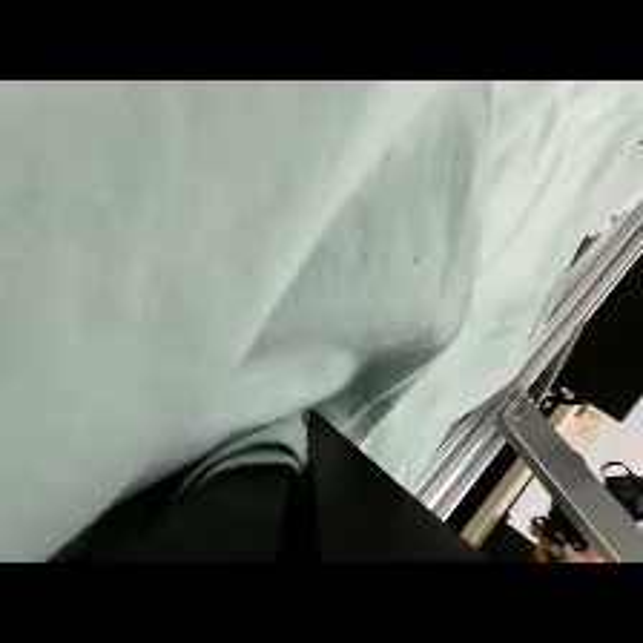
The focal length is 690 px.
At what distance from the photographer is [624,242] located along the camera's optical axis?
614mm

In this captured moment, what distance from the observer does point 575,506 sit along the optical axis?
477 millimetres

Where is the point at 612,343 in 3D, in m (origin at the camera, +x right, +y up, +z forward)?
(0.276, -0.009, 0.608)

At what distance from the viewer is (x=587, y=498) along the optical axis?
1.587 feet

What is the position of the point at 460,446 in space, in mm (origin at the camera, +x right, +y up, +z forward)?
(119, -84, 508)

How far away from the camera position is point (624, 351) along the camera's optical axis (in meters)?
0.603

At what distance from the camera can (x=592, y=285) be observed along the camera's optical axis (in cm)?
58.9

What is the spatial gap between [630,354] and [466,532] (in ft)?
1.080

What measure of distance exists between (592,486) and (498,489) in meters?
0.362

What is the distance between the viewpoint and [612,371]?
0.625m

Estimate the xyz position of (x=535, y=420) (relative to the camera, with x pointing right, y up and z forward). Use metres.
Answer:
(0.178, -0.066, 0.520)

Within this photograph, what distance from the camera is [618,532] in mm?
471

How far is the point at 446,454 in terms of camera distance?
1.652ft

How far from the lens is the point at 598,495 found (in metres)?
0.488
